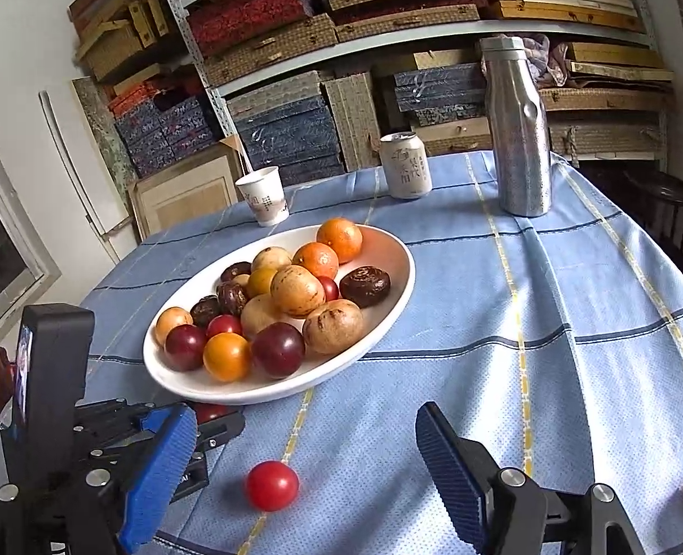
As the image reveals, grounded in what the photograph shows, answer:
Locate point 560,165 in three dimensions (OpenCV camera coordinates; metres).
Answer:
(0.331, -0.176, 0.429)

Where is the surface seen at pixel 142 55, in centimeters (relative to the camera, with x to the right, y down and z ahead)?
(-91.1, -111.9, 122.2)

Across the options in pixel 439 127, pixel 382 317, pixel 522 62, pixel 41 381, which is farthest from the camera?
pixel 439 127

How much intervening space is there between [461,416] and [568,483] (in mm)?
80

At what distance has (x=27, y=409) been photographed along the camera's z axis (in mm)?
91

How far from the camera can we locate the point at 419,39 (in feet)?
3.619

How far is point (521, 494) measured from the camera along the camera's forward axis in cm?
6.1

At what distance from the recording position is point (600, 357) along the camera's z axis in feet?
0.627

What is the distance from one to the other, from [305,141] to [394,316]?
1.278 meters

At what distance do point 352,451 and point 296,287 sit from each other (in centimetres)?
12.5

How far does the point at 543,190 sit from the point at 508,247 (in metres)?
0.102

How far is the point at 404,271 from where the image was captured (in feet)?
0.943

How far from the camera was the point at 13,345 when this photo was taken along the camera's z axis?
0.846m

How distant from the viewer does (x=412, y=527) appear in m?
0.141

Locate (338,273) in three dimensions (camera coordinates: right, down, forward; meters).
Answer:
(-0.003, -0.004, 0.356)

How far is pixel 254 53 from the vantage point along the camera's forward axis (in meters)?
1.114

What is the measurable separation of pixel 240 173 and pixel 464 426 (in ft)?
4.441

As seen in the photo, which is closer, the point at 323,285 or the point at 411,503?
the point at 411,503

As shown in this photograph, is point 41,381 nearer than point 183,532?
Yes

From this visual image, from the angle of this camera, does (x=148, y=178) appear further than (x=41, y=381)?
Yes

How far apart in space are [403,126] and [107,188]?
4.579ft

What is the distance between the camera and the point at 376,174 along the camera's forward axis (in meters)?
0.593

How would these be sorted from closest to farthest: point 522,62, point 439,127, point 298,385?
point 298,385, point 522,62, point 439,127
